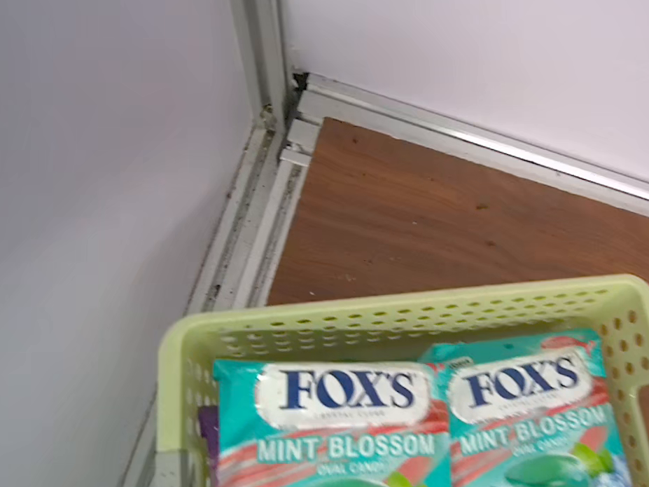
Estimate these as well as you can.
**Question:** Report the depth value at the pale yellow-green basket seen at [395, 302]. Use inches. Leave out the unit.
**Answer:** 10.7

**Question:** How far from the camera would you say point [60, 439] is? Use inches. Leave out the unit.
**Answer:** 10.8

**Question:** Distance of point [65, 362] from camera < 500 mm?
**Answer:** Yes.

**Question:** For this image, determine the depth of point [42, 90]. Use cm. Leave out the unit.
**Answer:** 20.9

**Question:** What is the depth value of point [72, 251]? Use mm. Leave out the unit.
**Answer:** 249

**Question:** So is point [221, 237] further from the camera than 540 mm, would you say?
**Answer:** No.

